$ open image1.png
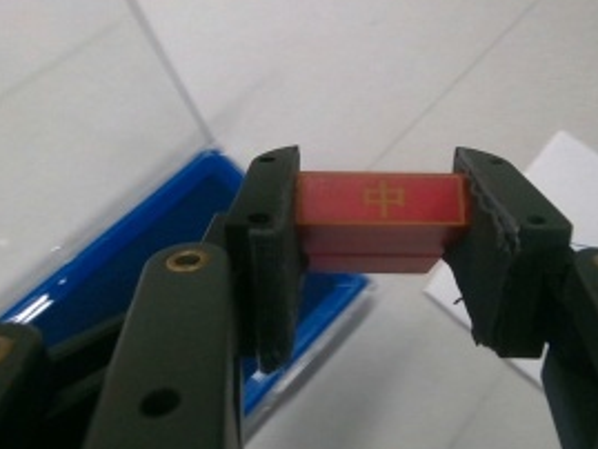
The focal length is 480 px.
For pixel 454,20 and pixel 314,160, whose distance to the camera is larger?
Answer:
Pixel 454,20
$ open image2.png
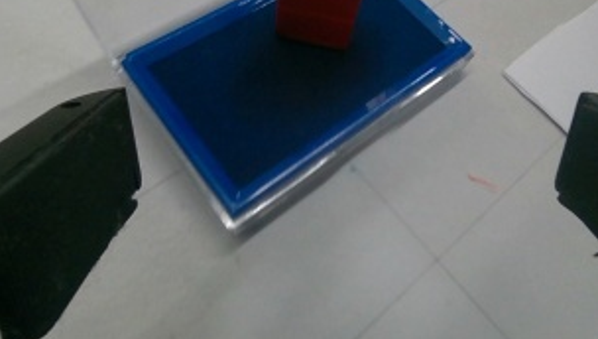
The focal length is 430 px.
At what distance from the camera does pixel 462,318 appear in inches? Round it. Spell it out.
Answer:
Six inches
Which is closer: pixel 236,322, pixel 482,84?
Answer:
Pixel 236,322
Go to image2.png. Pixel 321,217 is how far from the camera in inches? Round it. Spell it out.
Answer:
Seven inches
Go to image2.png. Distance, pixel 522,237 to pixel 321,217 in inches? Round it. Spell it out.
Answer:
Three inches
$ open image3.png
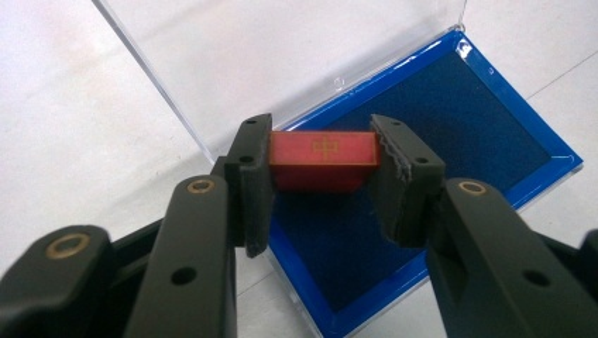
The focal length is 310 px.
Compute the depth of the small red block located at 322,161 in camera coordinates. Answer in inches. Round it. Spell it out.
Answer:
Four inches
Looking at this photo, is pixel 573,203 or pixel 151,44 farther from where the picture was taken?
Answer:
Pixel 151,44
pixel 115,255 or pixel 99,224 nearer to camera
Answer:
Pixel 115,255
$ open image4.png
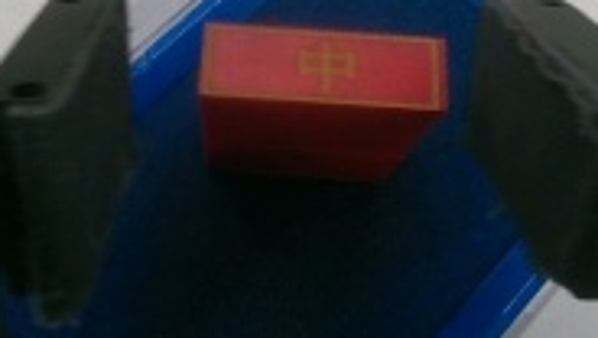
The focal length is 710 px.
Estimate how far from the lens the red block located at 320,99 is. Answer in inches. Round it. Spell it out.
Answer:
Four inches
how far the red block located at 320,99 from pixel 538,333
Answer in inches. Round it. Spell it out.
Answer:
Three inches
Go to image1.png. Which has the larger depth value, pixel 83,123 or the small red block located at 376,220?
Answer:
Pixel 83,123
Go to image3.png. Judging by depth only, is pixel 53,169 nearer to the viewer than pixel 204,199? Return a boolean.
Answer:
False
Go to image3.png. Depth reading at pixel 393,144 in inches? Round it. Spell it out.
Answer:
Four inches
